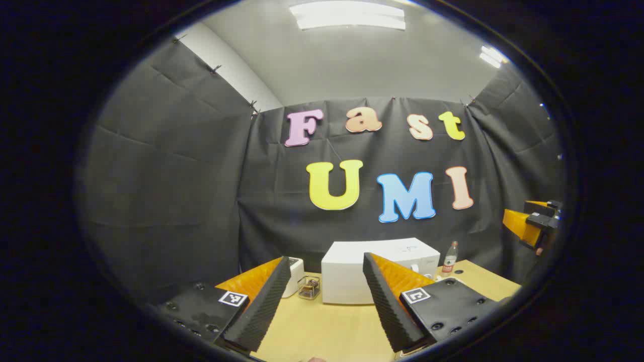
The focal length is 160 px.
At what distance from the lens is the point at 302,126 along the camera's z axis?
1.162 metres

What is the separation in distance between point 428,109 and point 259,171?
146.9cm

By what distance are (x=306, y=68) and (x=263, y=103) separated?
0.916 m

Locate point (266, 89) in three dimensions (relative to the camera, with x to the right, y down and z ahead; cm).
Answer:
(-93.7, -179.5, 216.1)

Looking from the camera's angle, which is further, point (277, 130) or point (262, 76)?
point (262, 76)

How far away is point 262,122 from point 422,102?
141.5cm

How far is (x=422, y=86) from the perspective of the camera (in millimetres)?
1701

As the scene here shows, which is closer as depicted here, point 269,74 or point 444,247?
point 444,247

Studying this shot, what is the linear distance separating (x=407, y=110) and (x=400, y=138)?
33.1 centimetres

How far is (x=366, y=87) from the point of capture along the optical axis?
2070 millimetres

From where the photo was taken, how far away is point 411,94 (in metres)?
1.949

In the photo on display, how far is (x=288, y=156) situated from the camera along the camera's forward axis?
3.602ft

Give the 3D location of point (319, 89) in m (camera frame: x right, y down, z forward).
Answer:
(-0.039, -1.767, 2.249)

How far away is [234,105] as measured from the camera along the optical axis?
103.9 centimetres

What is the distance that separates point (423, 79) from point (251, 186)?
2728 mm

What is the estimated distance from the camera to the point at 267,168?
1.067 meters

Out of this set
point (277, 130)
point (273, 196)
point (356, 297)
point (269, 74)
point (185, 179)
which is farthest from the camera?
point (269, 74)

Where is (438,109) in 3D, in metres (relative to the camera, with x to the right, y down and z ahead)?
(1.019, -0.734, 0.991)

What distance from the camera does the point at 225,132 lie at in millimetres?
954

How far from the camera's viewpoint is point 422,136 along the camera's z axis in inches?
37.91

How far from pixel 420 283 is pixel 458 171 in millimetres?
1186

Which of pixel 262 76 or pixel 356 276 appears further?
pixel 262 76

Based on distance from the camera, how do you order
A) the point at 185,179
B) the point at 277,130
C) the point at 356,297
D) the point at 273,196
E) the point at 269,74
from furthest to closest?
the point at 269,74
the point at 277,130
the point at 273,196
the point at 185,179
the point at 356,297
